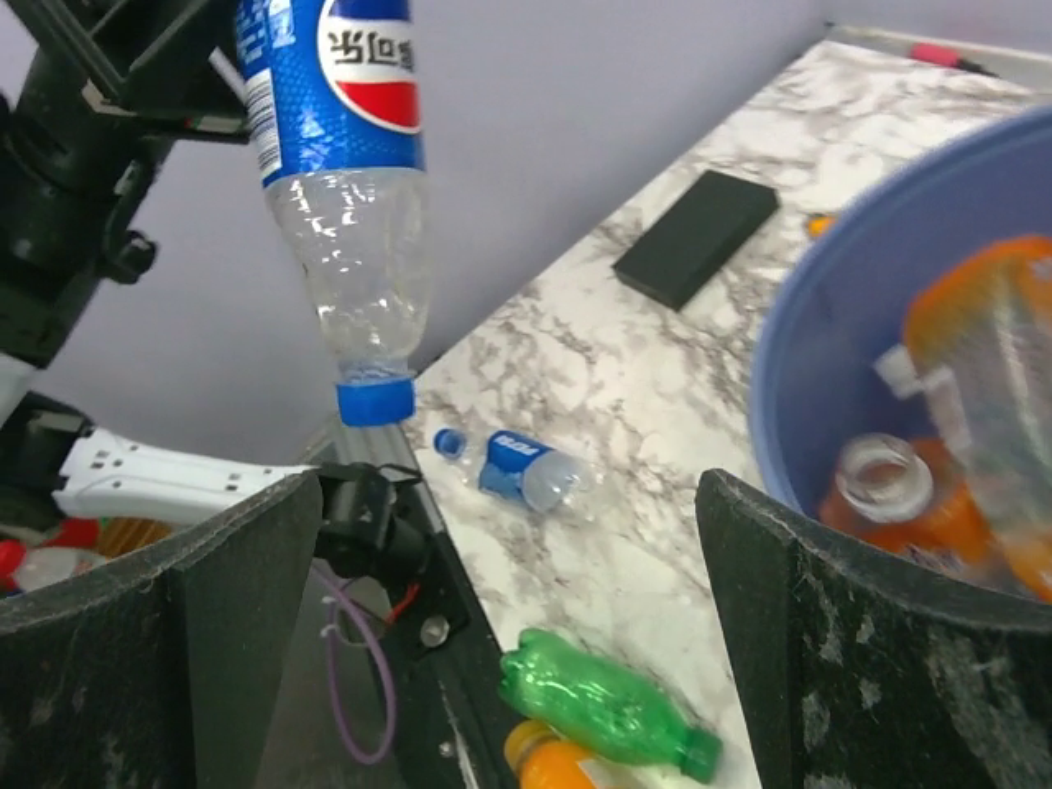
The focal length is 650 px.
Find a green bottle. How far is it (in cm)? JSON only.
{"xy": [597, 702], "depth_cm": 44.4}
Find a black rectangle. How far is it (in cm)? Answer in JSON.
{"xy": [696, 237], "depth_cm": 67.5}
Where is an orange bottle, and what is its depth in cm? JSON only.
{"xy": [899, 497], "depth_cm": 24.1}
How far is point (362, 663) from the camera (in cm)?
62.1
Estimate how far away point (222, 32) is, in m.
0.23
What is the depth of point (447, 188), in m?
0.75
